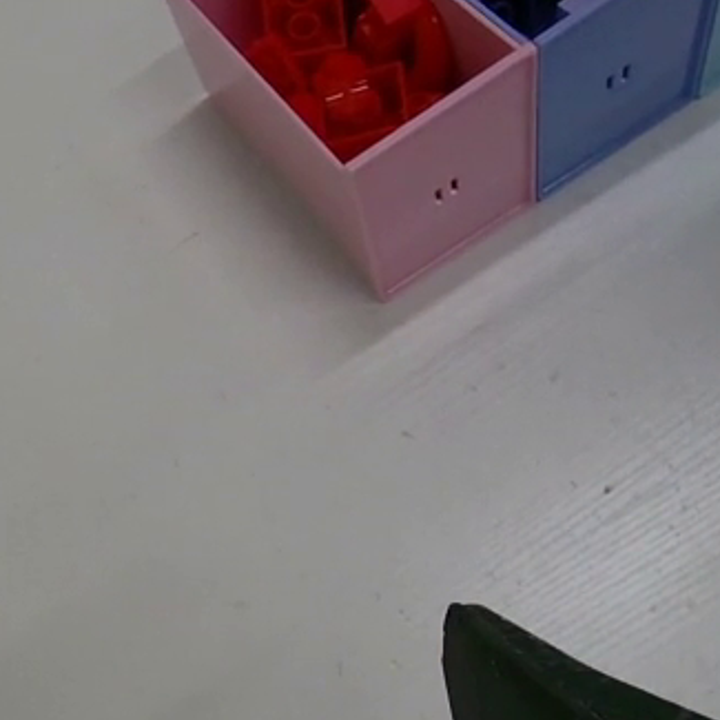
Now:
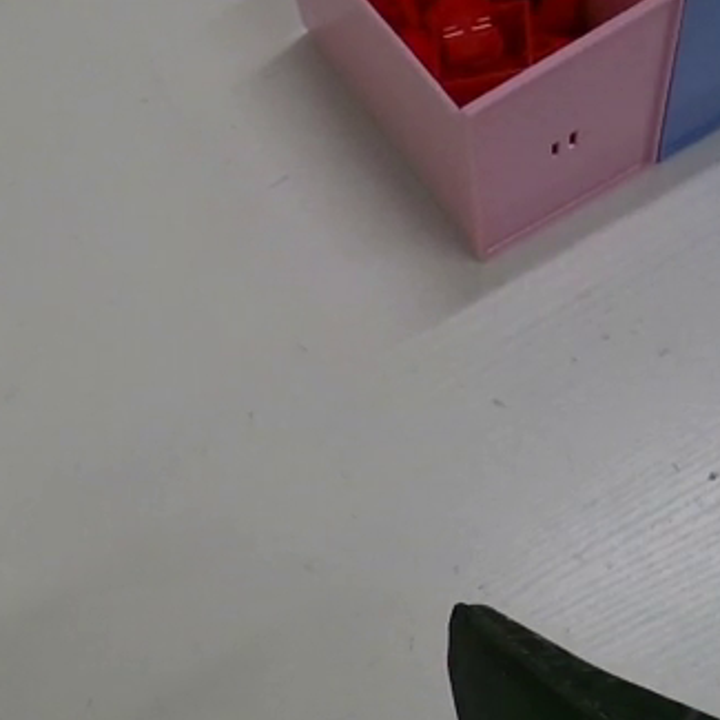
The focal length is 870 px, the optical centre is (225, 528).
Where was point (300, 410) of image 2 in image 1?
[222, 454]
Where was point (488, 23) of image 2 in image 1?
[365, 85]
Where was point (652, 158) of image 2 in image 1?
[532, 198]
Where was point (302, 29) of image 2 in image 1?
[203, 94]
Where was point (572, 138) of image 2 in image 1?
[453, 184]
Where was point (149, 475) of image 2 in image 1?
[82, 526]
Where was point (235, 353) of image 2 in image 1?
[158, 403]
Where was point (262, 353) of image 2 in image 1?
[183, 401]
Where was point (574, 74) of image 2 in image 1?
[446, 128]
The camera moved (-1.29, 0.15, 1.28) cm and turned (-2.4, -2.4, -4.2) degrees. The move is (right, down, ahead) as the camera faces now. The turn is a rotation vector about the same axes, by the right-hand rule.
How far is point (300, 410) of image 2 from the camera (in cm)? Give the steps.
Match in image 1: (222, 454)
Lens distortion: small
Corrected for the turn = (222, 454) rotated by (2.4, 2.4, 4.2) degrees = (265, 418)
Parallax in x = 265 - 300 = -35 px
Pixels from centre = 265 - 225 = 40 px
Depth = (focal length × move right - pixels from centre × move ahead) / parallax = (870 × (-1.29) - 40 × 1.28) / (-35) = (-1122.3 - 51.2) / (-35) = -1173.5 / (-35) = 33.5 cm
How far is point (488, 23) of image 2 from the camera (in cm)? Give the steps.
Match in image 1: (365, 85)
Lens distortion: small
Corrected for the turn = (365, 85) rotated by (2.4, 2.4, 4.2) degrees = (441, 47)
Parallax in x = 441 - 488 = -47 px
Pixels from centre = 441 - 225 = 216 px
Depth = (focal length × move right - pixels from centre × move ahead) / parallax = (870 × (-1.29) - 216 × 1.28) / (-47) = (-1122.3 - 276.48) / (-47) = -1398.78 / (-47) = 29.8 cm
